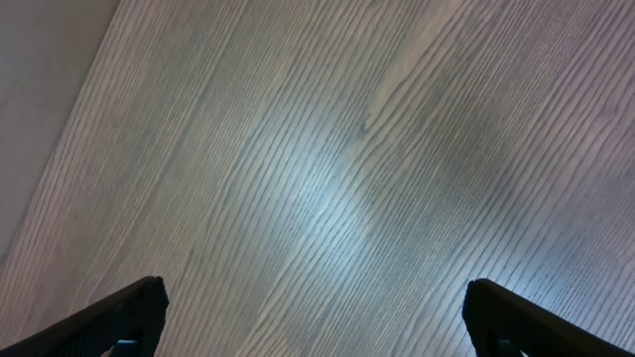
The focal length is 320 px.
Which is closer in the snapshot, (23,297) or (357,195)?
(357,195)

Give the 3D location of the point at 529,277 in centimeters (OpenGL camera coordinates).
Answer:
(24.3, -11.4, -36.2)

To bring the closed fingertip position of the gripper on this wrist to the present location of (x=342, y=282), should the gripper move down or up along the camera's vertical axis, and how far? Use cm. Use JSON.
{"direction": "down", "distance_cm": 9.5}

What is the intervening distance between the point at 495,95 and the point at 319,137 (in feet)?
0.677

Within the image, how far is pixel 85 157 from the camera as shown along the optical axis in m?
0.454

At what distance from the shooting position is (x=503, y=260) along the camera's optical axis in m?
0.366

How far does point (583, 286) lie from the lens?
1.157 ft

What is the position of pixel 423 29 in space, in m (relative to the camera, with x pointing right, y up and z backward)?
(0.127, 0.173, -0.374)

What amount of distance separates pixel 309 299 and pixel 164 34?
39.9 cm

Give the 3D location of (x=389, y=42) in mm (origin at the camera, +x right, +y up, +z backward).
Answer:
(89, 160, -381)

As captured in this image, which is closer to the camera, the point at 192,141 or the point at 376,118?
the point at 376,118

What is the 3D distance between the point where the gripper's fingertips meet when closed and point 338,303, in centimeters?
32.9

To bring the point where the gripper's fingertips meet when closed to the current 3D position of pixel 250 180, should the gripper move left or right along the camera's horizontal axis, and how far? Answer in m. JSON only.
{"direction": "left", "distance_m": 0.082}

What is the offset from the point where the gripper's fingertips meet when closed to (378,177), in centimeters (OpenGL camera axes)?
(7.7, 3.5, -29.2)

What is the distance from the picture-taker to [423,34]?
374 mm

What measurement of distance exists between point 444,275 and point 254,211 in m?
0.243

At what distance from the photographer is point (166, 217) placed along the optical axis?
435mm

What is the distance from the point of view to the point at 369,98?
386 mm

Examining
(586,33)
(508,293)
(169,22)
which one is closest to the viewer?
(508,293)

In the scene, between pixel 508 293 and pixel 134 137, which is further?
pixel 134 137

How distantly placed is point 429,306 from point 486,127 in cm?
22.0

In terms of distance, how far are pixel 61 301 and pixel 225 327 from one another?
0.258 meters

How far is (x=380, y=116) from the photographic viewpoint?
38.4 centimetres

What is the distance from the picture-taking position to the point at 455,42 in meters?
0.368

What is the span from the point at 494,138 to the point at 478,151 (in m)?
0.022

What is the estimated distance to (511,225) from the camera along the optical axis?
363 millimetres

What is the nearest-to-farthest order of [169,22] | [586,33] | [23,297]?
[586,33], [169,22], [23,297]
